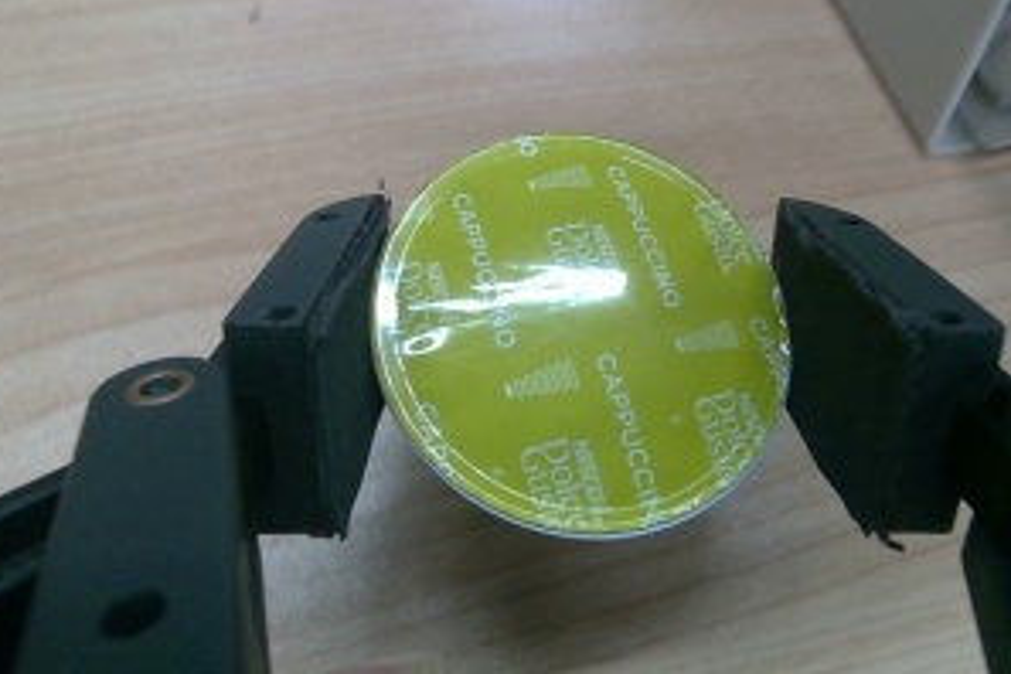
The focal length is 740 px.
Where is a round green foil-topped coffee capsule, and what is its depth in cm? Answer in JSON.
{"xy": [580, 342], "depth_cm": 8.1}
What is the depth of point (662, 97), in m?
0.176
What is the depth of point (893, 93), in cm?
17.8
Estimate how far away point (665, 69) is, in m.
0.180
